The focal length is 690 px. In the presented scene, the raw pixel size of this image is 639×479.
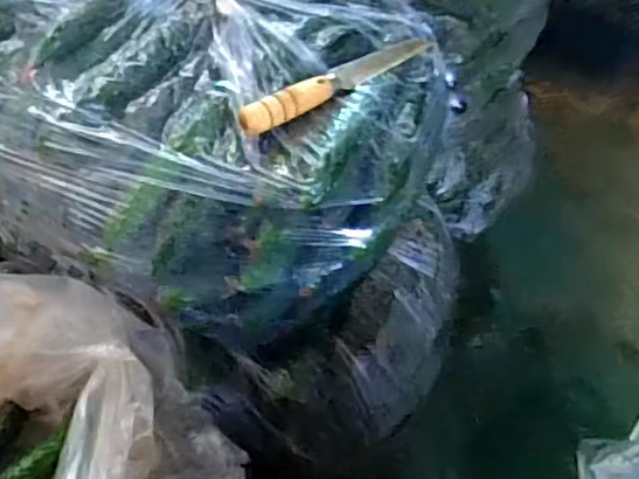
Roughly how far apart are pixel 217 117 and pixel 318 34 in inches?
4.70

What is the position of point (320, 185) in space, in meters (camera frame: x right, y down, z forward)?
(0.001, -0.042, 0.532)

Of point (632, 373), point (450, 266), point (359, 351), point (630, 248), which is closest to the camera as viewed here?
point (359, 351)

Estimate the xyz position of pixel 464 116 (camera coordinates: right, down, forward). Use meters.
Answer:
(0.166, -0.142, 0.807)

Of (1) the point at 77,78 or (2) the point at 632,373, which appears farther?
(2) the point at 632,373

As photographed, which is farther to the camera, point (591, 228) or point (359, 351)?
point (591, 228)

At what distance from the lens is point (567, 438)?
3.394ft

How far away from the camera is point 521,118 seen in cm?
102.5

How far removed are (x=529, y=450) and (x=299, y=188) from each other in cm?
71.9

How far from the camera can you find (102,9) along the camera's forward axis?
60.1 cm

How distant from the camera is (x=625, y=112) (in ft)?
4.381

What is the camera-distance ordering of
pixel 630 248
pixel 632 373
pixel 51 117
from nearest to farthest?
pixel 51 117, pixel 632 373, pixel 630 248

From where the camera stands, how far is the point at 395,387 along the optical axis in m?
0.736

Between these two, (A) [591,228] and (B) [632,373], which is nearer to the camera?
(B) [632,373]

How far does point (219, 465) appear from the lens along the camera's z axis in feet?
1.869

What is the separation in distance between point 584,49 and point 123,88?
1.069 m

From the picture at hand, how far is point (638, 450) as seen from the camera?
0.772 meters

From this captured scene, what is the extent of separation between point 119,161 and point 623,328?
823mm

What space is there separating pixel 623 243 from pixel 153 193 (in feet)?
3.601

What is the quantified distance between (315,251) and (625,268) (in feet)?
3.281

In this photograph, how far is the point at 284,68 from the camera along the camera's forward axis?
589mm

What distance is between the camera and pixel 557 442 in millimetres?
1040

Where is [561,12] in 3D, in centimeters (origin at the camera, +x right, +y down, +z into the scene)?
(47.8, -45.0, 139.8)
